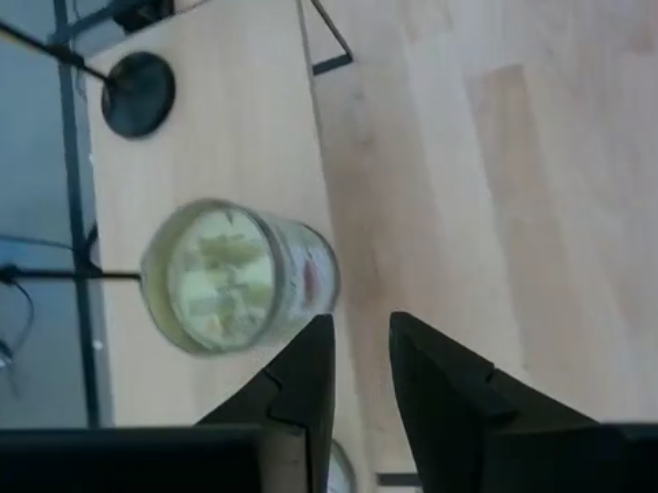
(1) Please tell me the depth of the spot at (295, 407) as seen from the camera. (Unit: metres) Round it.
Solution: 0.06 m.
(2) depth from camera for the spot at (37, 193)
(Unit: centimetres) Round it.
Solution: 173 cm.
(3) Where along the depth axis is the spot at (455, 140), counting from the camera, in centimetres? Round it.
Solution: 41 cm.
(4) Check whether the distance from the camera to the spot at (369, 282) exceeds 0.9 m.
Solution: No.
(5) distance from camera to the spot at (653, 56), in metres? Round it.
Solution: 0.36 m.
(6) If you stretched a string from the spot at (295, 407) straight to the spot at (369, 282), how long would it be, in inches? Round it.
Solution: 14 in.
